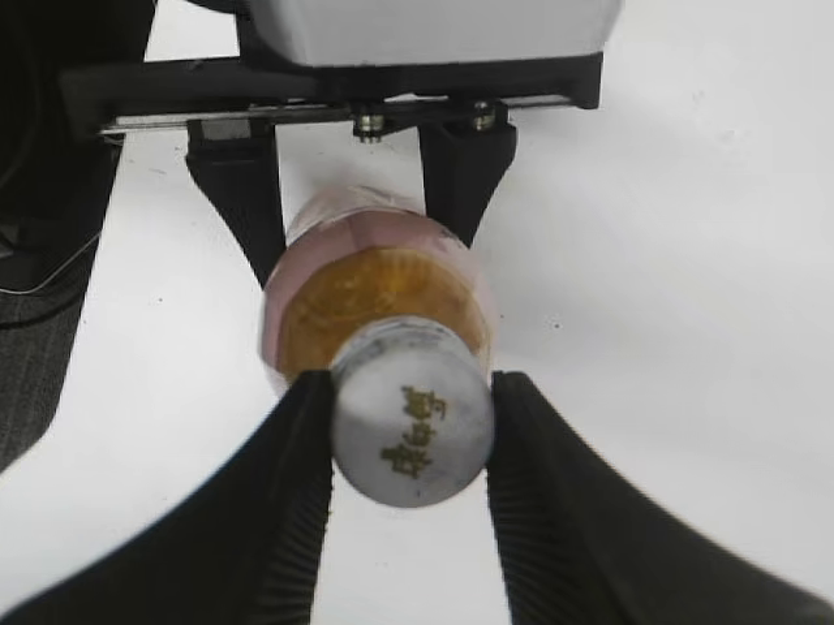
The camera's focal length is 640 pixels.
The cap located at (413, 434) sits 1.6 centimeters from the gripper's fingertips.
